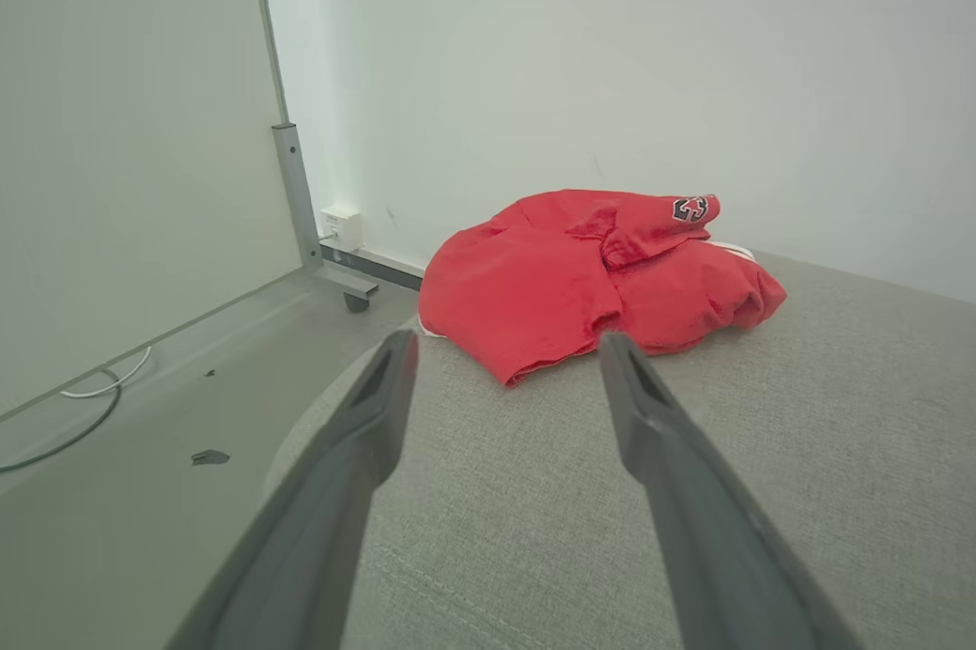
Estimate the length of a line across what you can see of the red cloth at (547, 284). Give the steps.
Actual size ~ 24.0 cm
Edges: (420, 310), (725, 249)
Apparent size = sqrt((725 - 420)**2 + (310 - 249)**2) = 311 px
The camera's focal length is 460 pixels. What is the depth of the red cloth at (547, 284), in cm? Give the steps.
Distance from the camera = focal length * actual size / apparent size = 460 * 24.0 / 311 = 35.5 cm
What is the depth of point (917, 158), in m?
0.54
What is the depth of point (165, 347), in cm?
95.5
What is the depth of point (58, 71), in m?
0.57
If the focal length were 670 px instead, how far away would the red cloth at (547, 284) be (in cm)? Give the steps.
Distance from the camera = focal length * actual size / apparent size = 670 * 24.0 / 311 = 51.7 cm
